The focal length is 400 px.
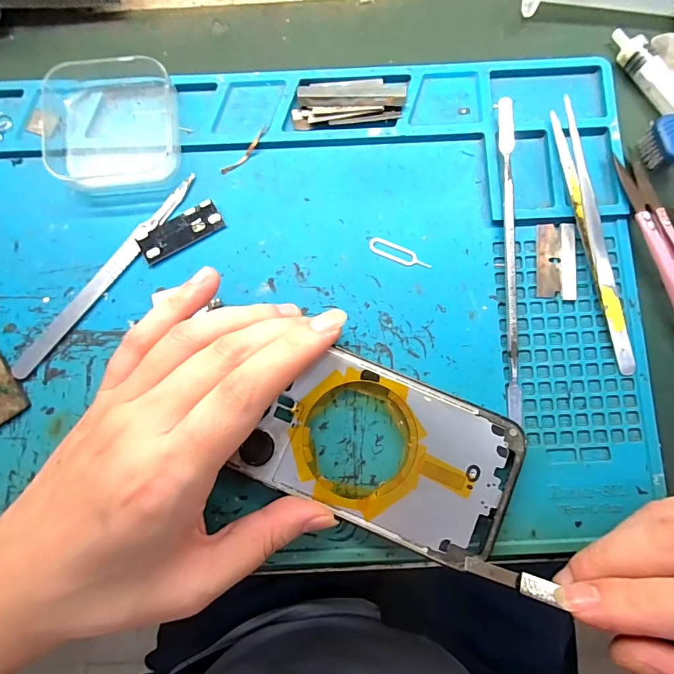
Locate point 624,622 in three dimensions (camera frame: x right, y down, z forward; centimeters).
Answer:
(10.1, 10.0, 13.6)

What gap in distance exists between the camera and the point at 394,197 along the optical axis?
0.21 meters

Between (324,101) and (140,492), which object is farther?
(324,101)

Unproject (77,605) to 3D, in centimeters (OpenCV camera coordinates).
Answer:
(-9.2, 9.6, 14.5)

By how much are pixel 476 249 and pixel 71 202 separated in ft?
0.69

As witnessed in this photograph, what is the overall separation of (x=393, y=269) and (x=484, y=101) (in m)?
0.10

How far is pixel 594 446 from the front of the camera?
0.19 meters

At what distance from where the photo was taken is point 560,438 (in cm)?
18.8

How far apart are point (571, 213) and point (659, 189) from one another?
0.05 meters

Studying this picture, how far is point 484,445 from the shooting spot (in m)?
0.18

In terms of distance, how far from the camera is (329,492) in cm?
18.2

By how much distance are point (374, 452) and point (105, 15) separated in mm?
283

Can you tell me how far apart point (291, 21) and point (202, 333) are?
0.618 feet

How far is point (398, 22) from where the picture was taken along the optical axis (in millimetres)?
222

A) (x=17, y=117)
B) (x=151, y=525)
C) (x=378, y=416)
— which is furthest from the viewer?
(x=17, y=117)

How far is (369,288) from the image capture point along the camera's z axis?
0.20 meters

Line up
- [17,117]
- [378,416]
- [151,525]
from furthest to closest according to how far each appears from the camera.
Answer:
[17,117] > [378,416] > [151,525]

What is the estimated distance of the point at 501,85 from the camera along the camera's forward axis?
0.21 metres

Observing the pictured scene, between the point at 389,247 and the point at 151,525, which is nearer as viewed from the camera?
the point at 151,525

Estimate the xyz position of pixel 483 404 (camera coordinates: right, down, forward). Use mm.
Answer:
(72, 33, 191)

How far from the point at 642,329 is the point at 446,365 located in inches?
3.84

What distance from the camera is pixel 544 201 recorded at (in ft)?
0.66
